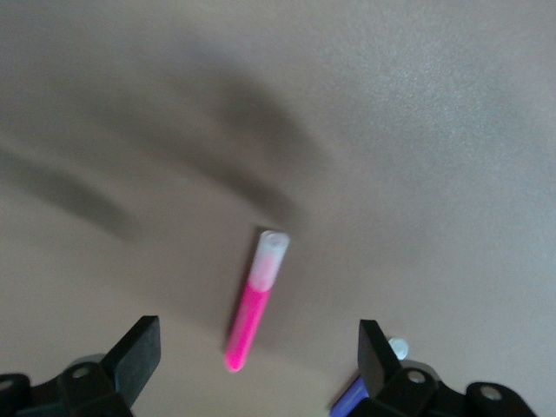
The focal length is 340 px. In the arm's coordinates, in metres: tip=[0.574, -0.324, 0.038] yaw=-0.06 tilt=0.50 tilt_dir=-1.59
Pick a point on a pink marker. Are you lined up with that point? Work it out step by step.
Pink marker: at (273, 242)
Where the gripper would land: (261, 279)
Offset right in the picture: about 0.007 m
Offset up in the picture: about 0.025 m
Picture right, in the arm's axes = (cos(yaw), sin(yaw)) = (cos(-0.06), sin(-0.06)) = (0.998, -0.060)
Picture up, in the arm's axes = (-sin(yaw), cos(yaw)) = (0.060, 0.998)
Move = offset right * picture right + offset up * picture up = 0.007 * (0.998, -0.060) + 0.025 * (0.060, 0.998) = (0.008, 0.025) m
New position = tip + move = (0.574, -0.324) + (0.008, 0.025) = (0.582, -0.299) m
Length of the move = sqrt(0.008^2 + 0.025^2) = 0.026 m
Lined up (within 0.02 m)? 0.026 >= 0.02, so no
